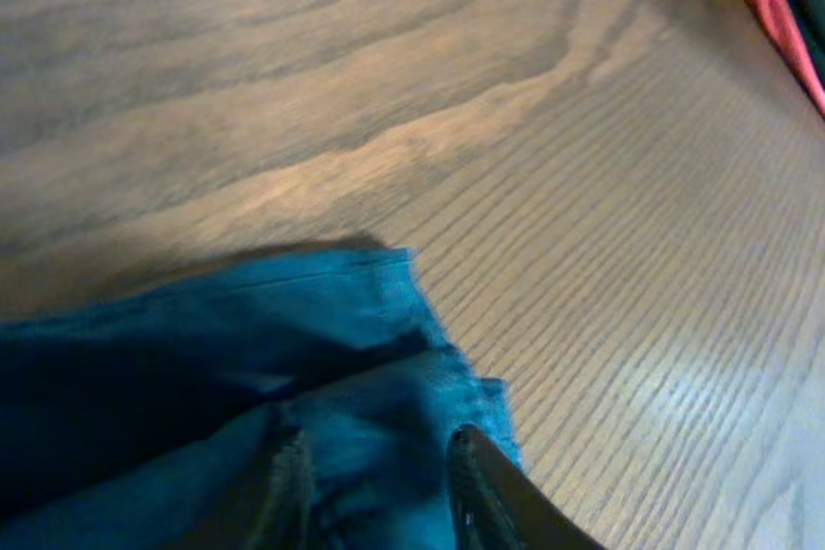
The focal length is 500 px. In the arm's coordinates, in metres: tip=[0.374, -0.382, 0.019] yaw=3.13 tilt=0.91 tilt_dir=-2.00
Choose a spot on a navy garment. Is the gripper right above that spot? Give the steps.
Navy garment: pixel (80, 420)
Spot straight below the gripper: (346, 451)
Offset right in the image ≈ -0.051 m
Offset up in the image ≈ 0.004 m
Image right, in the arm's axes = (cos(yaw), sin(yaw)) = (cos(3.13), sin(3.13)) = (-1.000, 0.012)
Image up, in the arm's axes = (-sin(yaw), cos(yaw)) = (-0.012, -1.000)
Move = offset right * image right + offset up * image up = -0.051 * (-1.000, 0.012) + 0.004 * (-0.012, -1.000) = (0.051, -0.005) m
Target = tip + move = (0.374, -0.382) + (0.051, -0.005) = (0.425, -0.387) m
Distance to move = sqrt(0.051^2 + (-0.005)^2) = 0.051 m
Lined up (within 0.02 m)? 0.051 >= 0.02, so no
